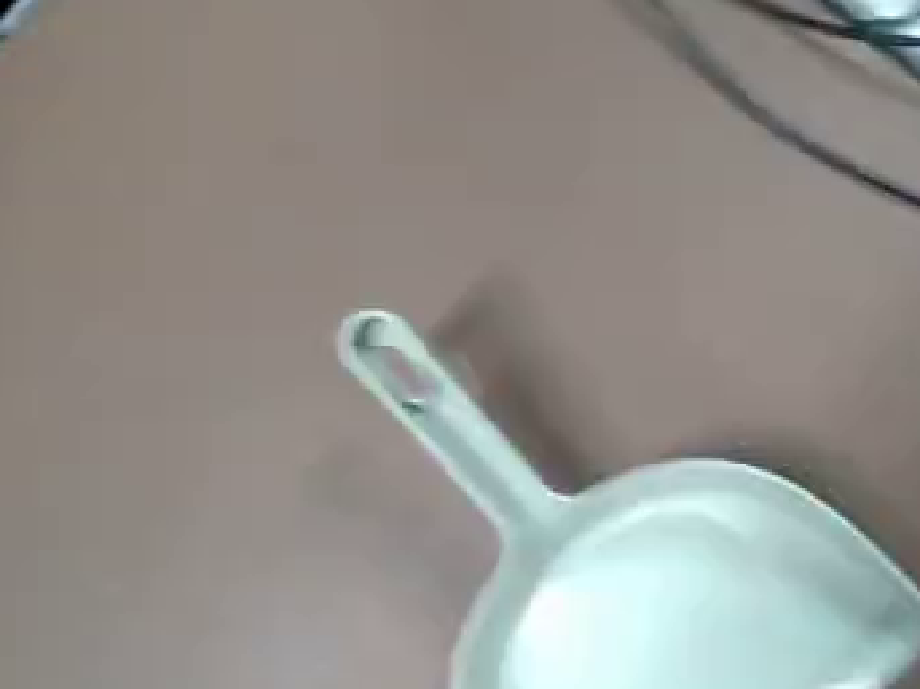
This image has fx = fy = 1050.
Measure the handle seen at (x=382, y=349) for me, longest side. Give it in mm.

141 mm.

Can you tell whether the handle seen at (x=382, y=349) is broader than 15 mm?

Yes.

